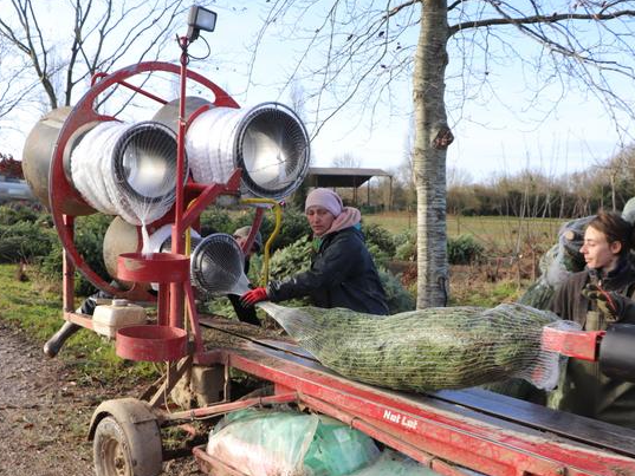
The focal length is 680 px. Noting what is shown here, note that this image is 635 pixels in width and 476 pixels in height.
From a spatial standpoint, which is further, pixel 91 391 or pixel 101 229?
pixel 101 229

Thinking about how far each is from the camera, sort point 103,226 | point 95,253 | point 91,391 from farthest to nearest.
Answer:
point 103,226 → point 95,253 → point 91,391

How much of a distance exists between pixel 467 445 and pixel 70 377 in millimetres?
5069

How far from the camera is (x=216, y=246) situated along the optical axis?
4.14 meters

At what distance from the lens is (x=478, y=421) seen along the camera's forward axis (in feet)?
9.22

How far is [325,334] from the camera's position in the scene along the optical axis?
3.35 meters

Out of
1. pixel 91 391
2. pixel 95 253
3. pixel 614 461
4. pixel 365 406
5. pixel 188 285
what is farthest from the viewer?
pixel 95 253

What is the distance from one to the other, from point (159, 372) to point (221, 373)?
102 inches

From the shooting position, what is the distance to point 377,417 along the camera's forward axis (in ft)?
9.51

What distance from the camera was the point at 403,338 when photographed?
297 cm

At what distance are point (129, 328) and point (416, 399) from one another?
67.4 inches

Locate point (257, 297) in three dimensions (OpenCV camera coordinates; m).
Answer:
(-0.35, 0.34, 3.93)

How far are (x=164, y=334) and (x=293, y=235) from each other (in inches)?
396

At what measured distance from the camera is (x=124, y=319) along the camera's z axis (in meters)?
4.17

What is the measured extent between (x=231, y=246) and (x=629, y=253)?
2.24m

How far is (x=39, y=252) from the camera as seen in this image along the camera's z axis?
14.8 meters

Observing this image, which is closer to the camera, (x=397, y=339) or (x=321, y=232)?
(x=397, y=339)

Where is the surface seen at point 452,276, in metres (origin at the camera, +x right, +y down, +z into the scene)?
(2.44, 0.71, 12.42)

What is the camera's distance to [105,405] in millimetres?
3922

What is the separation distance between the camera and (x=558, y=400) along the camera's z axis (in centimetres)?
367

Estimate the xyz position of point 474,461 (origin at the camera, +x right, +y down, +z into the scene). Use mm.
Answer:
(585, 832, 2545)

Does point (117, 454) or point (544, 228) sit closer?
point (117, 454)

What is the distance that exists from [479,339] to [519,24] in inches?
118
